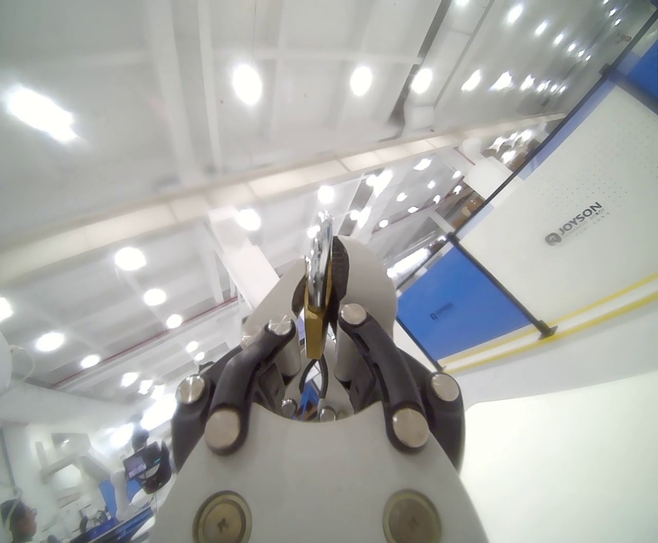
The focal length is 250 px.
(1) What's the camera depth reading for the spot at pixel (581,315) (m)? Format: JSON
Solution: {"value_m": 1.78}
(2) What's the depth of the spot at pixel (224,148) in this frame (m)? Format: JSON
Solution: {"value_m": 3.96}
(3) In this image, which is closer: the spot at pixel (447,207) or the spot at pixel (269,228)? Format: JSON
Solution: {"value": "spot at pixel (269,228)"}
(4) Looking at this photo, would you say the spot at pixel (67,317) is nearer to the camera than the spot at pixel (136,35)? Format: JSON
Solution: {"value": false}
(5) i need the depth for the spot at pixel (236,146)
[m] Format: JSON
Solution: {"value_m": 4.03}
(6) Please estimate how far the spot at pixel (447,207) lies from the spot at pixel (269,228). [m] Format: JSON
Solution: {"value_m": 5.92}
